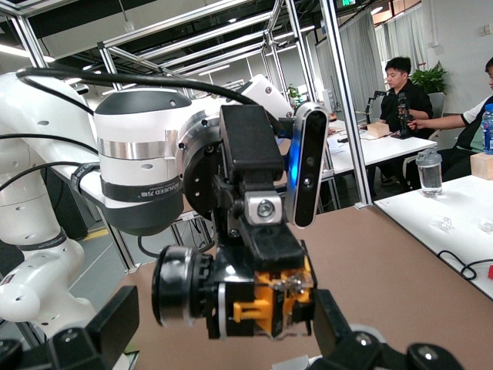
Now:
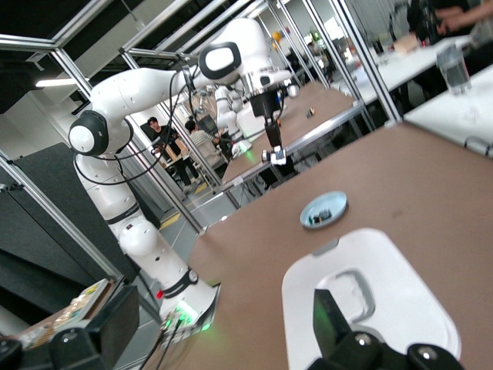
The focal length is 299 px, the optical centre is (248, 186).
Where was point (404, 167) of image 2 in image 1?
[374, 261]
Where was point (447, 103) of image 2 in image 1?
[418, 202]
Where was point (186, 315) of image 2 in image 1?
out of view
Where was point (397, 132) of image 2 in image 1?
[367, 217]
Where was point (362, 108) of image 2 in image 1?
[330, 177]
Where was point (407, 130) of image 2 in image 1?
[378, 218]
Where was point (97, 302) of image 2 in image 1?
out of view
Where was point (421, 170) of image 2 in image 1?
[393, 271]
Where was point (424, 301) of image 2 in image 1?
out of view
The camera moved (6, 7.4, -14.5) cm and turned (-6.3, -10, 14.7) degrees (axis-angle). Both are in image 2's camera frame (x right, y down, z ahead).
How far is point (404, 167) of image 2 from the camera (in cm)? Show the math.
Match in image 1: (374, 261)
Lens distortion: small
Corrected for the turn = (374, 261) rotated by (6.3, 10, -14.7) degrees = (450, 189)
Shift in x = 450 - 404 = 46 px
Pixels from centre = 450 - 248 = 202 px
Depth = (focal length * move right - pixels from centre * move ahead) / shift = (299 * 6 - 202 * (-14.5)) / 46 = (1794 - (-2929)) / 46 = 4723 / 46 = 102.7 cm
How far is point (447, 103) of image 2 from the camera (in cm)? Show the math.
Match in image 1: (418, 202)
Lens distortion: small
Corrected for the turn = (418, 202) rotated by (6.3, 10, -14.7) degrees = (491, 112)
Shift in x = 491 - 447 = 44 px
Pixels from centre = 491 - 248 = 243 px
Depth = (focal length * move right - pixels from centre * move ahead) / shift = (299 * 6 - 243 * (-14.5)) / 44 = (1794 - (-3523.5)) / 44 = 5317.5 / 44 = 120.9 cm
